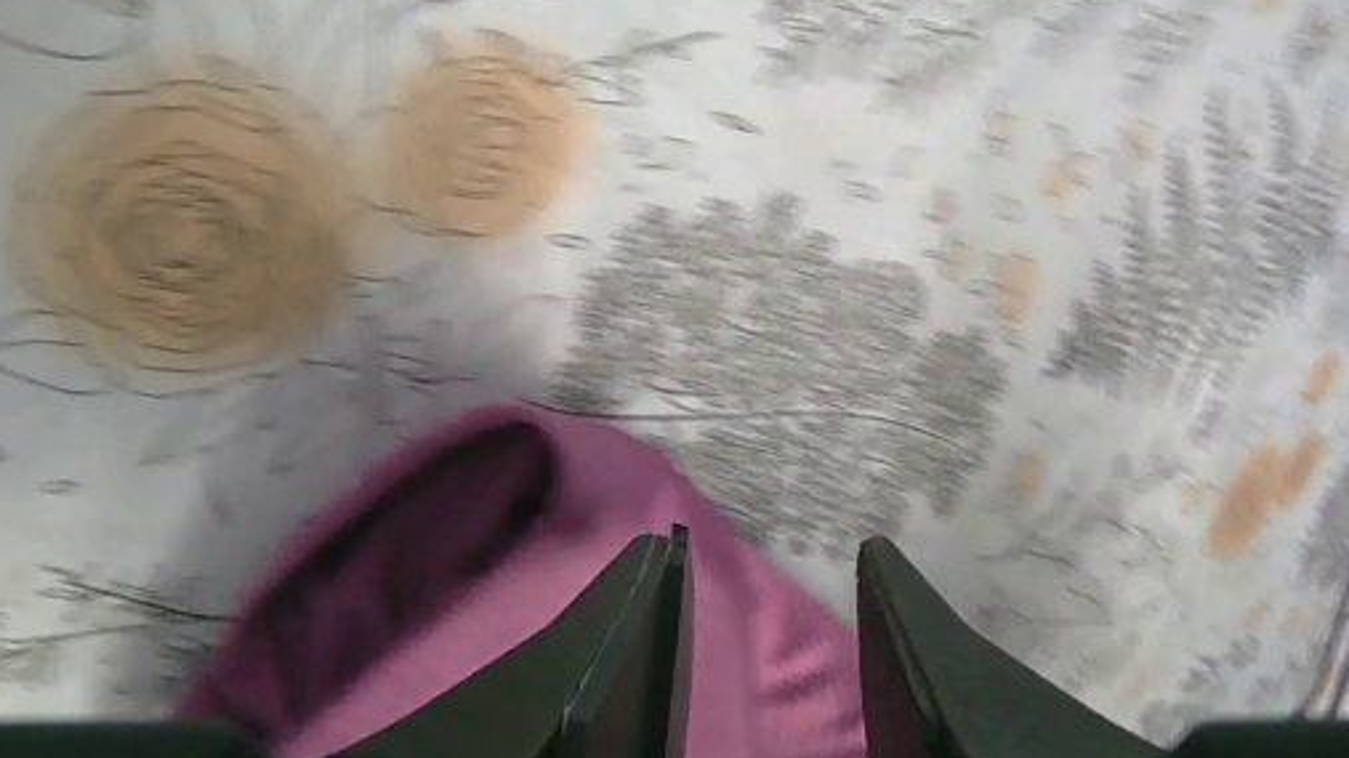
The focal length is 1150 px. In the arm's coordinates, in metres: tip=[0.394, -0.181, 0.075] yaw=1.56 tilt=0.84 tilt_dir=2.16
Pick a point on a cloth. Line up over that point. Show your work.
Cloth: at (490, 517)
Where the gripper would land: (530, 405)
Gap right in the picture: about -0.005 m
Gap up in the picture: about -0.022 m
Picture right, in the arm's axes = (cos(yaw), sin(yaw)) = (cos(1.56), sin(1.56)) = (0.011, 1.000)
Picture up, in the arm's axes = (-sin(yaw), cos(yaw)) = (-1.000, 0.011)
Move = gap right * picture right + gap up * picture up = -0.005 * (0.011, 1.000) + (-0.022) * (-1.000, 0.011) = (0.022, -0.005) m
New position = tip + move = (0.394, -0.181) + (0.022, -0.005) = (0.416, -0.186) m
Distance to move = sqrt(0.022^2 + (-0.005)^2) = 0.023 m
Lined up before the move (within 0.02 m)? 0.023 >= 0.02, so no
